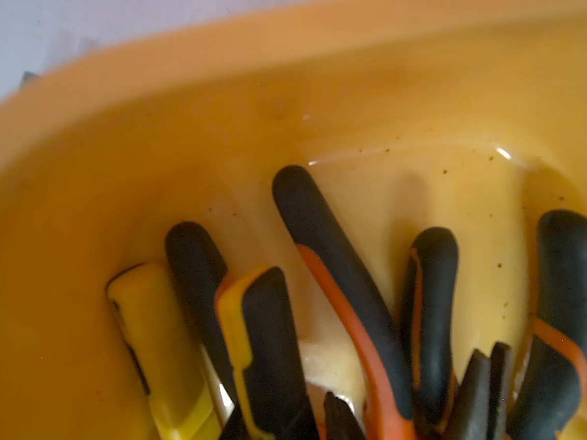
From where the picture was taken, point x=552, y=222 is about 0.096 m away.
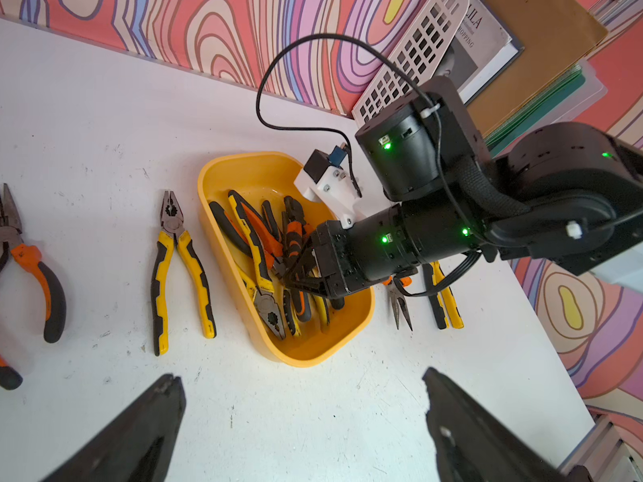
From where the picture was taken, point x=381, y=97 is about 0.584 m away.
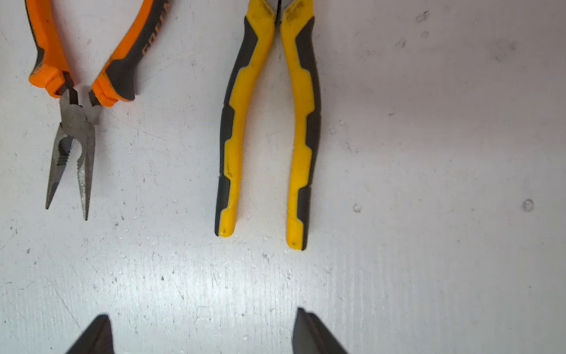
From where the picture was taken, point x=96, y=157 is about 0.194 m away.
